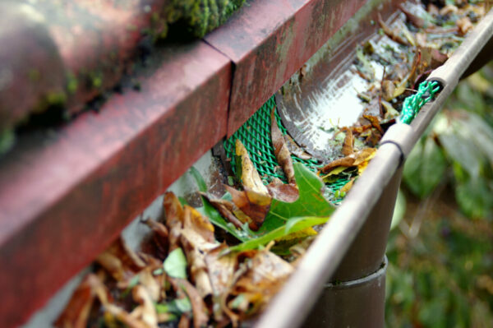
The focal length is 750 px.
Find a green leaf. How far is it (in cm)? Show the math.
Pixel: (278, 207)
Endpoints: (212, 222), (322, 196)
Size in pixels = sqrt((322 - 212)**2 + (222 - 196)**2) = 113 px
Actual size ~ 7.5 cm
Depth = focal length * actual size / size in pixels = 750 * 7.5 / 113 = 49.8 cm
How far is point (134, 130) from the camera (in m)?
0.41
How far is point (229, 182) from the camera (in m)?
0.54
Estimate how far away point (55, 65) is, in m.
0.38
